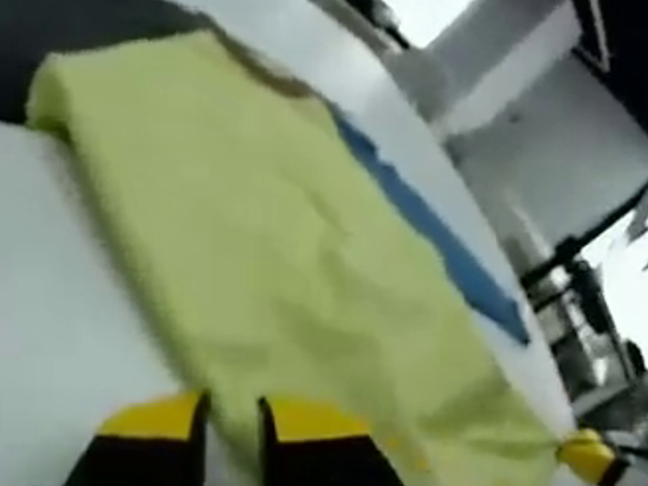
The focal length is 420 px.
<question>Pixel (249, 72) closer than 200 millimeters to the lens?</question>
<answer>nope</answer>
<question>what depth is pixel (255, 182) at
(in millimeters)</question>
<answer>209 millimeters</answer>
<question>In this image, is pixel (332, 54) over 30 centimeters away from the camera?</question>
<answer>yep</answer>
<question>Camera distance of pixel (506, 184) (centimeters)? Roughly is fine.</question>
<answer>441 centimeters</answer>
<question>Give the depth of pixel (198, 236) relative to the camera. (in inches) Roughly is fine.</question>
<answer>6 inches</answer>
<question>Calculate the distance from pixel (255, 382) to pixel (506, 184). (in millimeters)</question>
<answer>4812 millimeters</answer>
